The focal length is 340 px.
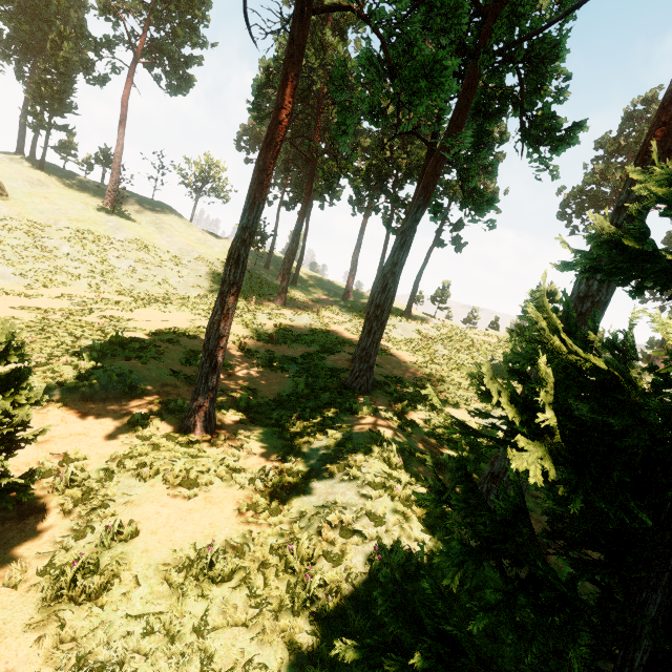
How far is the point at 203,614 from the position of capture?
4.47 meters

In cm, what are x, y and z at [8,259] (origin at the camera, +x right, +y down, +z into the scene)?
(-2376, -553, 2441)

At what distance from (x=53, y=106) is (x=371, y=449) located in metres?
55.4

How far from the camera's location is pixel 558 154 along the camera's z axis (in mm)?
12758

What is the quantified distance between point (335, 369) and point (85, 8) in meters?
71.2

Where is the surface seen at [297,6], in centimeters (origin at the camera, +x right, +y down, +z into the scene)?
(-85, -732, 748)

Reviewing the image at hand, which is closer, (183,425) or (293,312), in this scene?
(183,425)

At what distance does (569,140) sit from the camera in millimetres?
12898

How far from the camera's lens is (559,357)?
233 cm

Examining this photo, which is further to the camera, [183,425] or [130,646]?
[183,425]

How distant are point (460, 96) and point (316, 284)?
41.0 meters

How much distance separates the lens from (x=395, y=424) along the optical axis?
10.4 meters

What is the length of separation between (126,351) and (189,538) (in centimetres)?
916

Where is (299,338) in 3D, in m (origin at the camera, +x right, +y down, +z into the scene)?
(-2.40, 0.17, 22.25)

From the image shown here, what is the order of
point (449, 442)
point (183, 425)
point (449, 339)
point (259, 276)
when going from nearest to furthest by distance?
point (183, 425) < point (449, 442) < point (449, 339) < point (259, 276)

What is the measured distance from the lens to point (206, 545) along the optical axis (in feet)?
17.5

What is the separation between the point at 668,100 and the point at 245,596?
35.4 feet

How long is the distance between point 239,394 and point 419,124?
13.2m

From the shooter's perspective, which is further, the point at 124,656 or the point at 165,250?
the point at 165,250

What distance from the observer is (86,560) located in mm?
4602

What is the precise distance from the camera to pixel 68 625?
3.97 metres

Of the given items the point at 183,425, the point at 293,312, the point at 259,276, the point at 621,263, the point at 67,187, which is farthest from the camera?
the point at 67,187

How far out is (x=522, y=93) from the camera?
13.2 m
